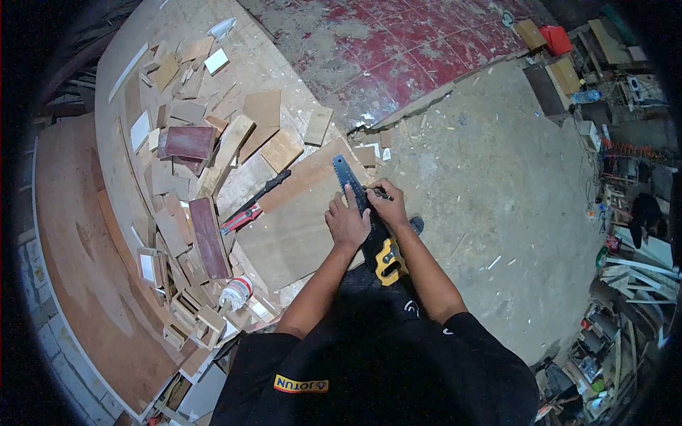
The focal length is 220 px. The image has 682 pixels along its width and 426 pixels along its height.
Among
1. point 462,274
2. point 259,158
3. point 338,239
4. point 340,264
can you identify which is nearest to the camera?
point 340,264

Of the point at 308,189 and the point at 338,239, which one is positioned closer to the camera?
the point at 338,239

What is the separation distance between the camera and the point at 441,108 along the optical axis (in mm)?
1183

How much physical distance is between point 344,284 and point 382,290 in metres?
0.11

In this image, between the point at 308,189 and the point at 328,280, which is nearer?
the point at 328,280

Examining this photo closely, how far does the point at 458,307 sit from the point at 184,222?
873 mm

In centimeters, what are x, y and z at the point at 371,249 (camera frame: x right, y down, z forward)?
(5.4, 8.6, 64.0)

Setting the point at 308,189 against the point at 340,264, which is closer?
the point at 340,264

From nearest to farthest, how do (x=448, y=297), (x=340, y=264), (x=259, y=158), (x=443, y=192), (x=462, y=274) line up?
(x=448, y=297) < (x=340, y=264) < (x=259, y=158) < (x=443, y=192) < (x=462, y=274)

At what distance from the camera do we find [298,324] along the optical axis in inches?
14.99

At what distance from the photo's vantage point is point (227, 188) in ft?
2.03

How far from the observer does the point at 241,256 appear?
66.2 cm

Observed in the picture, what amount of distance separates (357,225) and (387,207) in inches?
3.44

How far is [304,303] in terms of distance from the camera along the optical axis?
42.1 cm

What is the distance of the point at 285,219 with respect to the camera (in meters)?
0.62

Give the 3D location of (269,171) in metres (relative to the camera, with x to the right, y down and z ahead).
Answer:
(-0.247, -0.144, 0.604)

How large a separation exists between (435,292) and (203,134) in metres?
0.74

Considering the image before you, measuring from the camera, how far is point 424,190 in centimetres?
133.7

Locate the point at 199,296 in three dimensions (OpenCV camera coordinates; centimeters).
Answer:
(-60.0, 29.9, 66.4)

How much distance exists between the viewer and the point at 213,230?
0.59 metres

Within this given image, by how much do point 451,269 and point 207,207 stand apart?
5.086 ft

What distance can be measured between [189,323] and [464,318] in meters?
0.95

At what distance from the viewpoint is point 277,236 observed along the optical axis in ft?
2.06
